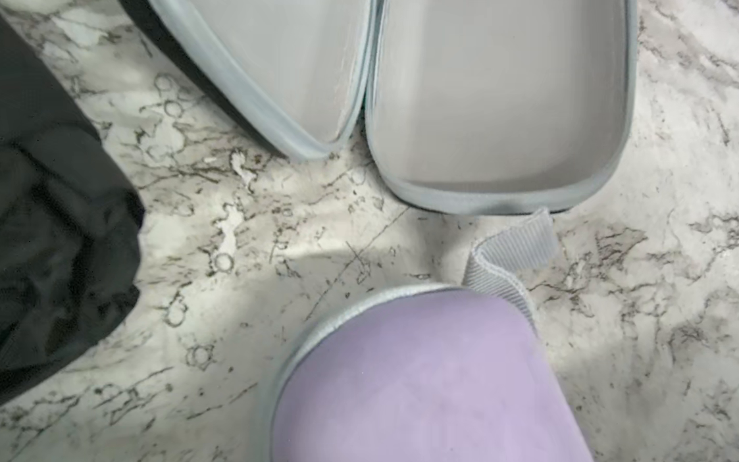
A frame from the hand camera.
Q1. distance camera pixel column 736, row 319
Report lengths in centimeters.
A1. 23.9 cm.

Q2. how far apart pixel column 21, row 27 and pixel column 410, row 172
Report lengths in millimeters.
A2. 116 mm.

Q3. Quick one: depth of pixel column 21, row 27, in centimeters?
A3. 11.9 cm.

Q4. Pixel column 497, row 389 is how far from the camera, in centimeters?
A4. 9.9 cm.

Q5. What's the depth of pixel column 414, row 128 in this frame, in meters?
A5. 0.166 m.

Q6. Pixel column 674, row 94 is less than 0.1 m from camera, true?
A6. No.

